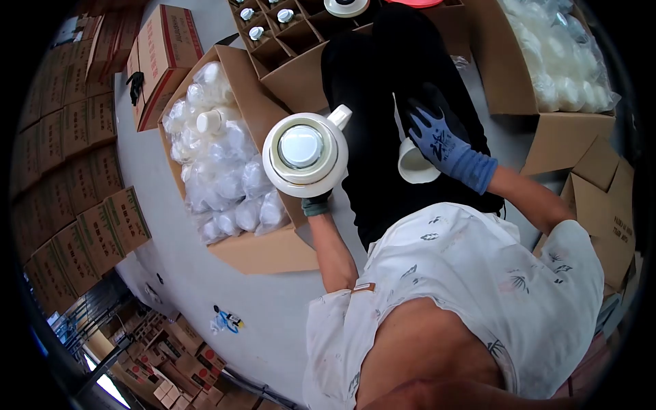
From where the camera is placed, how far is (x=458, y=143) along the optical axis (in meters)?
0.27

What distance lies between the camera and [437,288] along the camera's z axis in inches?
7.44

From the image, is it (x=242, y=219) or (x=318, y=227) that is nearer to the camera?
(x=318, y=227)

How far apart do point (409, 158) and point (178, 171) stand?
0.92 m

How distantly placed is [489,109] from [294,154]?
0.71 m

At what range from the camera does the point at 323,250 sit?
1.438 feet

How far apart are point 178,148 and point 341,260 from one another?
0.81 m

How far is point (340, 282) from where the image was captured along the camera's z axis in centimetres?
41.0

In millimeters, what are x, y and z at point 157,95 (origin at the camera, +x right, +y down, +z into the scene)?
(-885, -562, 698)

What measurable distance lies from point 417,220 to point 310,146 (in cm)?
22.1

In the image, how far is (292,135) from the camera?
0.21 meters

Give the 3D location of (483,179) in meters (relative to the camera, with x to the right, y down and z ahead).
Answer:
(0.232, -0.036, 0.249)

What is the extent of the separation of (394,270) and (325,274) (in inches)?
7.54

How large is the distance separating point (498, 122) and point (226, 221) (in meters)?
1.10

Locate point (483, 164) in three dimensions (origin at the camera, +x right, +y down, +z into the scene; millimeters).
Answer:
(235, -60, 248)

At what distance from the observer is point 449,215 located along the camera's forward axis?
0.948 ft

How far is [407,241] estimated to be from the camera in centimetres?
33.3

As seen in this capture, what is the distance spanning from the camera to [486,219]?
26.1 centimetres

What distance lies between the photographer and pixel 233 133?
1.954 ft
